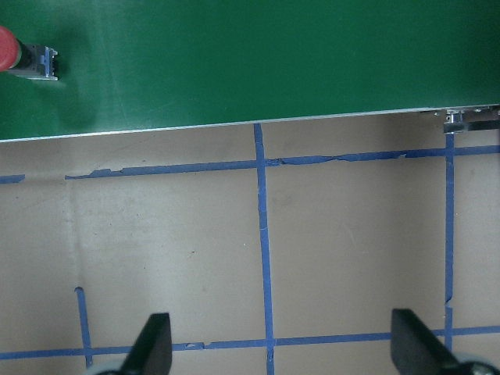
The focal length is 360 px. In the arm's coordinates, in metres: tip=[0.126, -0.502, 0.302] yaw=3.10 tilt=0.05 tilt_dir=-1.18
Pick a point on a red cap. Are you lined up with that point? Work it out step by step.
Red cap: pixel (9, 46)
Where the gripper would land: (266, 220)
Error right in the picture ≈ -0.217 m
Error up in the picture ≈ 0.174 m
Picture right, in the arm's axes = (cos(yaw), sin(yaw)) = (cos(3.10), sin(3.10)) = (-0.999, 0.042)
Picture up, in the arm's axes = (-sin(yaw), cos(yaw)) = (-0.042, -0.999)
Move = error right * picture right + error up * picture up = -0.217 * (-0.999, 0.042) + 0.174 * (-0.042, -0.999) = (0.209, -0.183) m
Goal = tip + move = (0.126, -0.502) + (0.209, -0.183) = (0.335, -0.685) m
Distance to move = sqrt(0.209^2 + (-0.183)^2) = 0.278 m
Lined up (within 0.02 m)? 0.278 >= 0.02, so no
